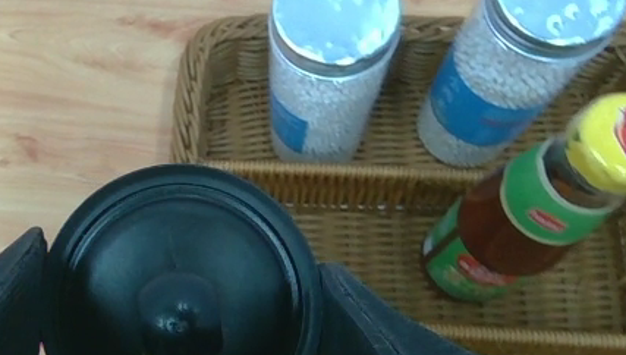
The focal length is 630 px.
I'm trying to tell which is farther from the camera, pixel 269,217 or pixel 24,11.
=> Pixel 24,11
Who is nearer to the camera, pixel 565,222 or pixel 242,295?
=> Pixel 242,295
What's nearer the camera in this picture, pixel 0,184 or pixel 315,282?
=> Pixel 315,282
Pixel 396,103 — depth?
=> 44.6 cm
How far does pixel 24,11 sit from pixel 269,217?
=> 41.3 cm
